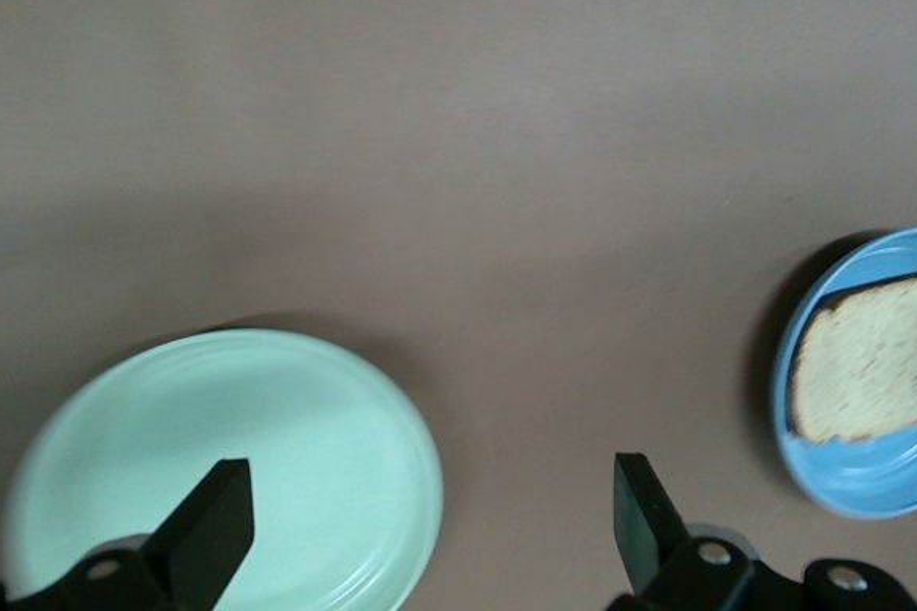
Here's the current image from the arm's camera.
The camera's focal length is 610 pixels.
You point straight at the blue plate at pixel <883, 477> after moving 0.292 m right and 0.125 m down.
Looking down the gripper's axis, the fingertips are behind the pale mint-green plate at pixel <338, 449> by 0.161 m.
The straight-line distance between the gripper tips and the bread slice is 0.368 m.
